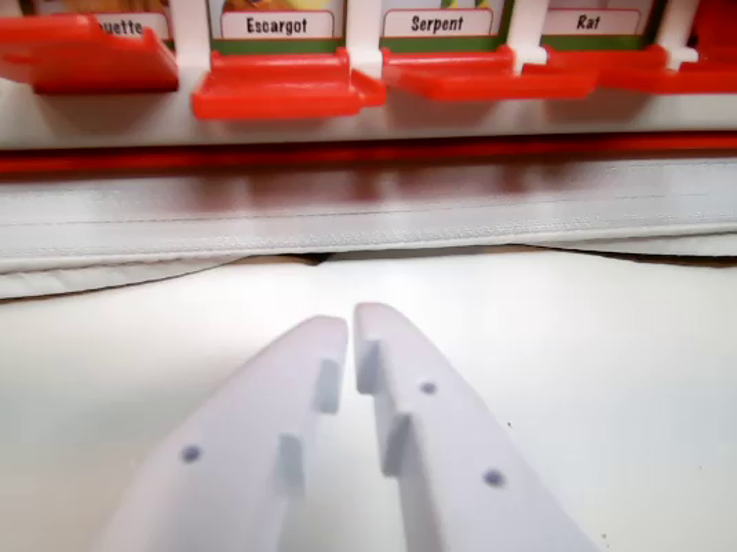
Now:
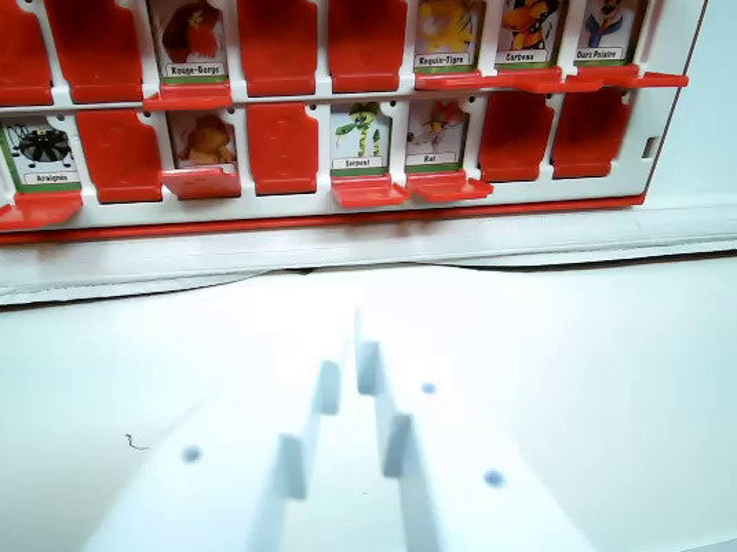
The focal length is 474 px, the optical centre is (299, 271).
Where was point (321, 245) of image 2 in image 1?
[352, 207]
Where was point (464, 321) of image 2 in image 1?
[615, 356]
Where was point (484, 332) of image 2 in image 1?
[650, 377]
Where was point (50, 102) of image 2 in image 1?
out of view
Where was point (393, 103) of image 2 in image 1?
out of view
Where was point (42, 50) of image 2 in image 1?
out of view
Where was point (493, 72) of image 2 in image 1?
out of view
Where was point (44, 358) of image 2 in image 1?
out of view
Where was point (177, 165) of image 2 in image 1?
[29, 10]
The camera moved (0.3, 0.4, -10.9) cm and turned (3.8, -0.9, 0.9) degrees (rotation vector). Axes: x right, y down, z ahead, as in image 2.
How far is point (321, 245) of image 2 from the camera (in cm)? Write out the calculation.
Match in image 1: (352, 207)
Lens distortion: small
Without the rotation = (352, 207) rotated by (-3.8, 0.9, -0.9) degrees = (358, 238)
Parallax in x = 358 - 321 = 37 px
Pixels from centre = 358 - 299 = 59 px
Depth = (focal length × move right - pixels from centre × move ahead) / parallax = (474 × 0.3 - 59 × (-10.9)) / 37 = (142.2 - (-643.1)) / 37 = 785.3 / 37 = 21.2 cm
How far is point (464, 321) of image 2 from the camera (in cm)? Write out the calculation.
Match in image 1: (615, 356)
Lens distortion: small
Without the rotation = (615, 356) rotated by (-3.8, 0.9, -0.9) degrees = (632, 385)
Parallax in x = 632 - 464 = 168 px
Pixels from centre = 632 - 299 = 333 px
Depth = (focal length × move right - pixels from centre × move ahead) / parallax = (474 × 0.3 - 333 × (-10.9)) / 168 = (142.2 - (-3629.7)) / 168 = 3771.9 / 168 = 22.5 cm
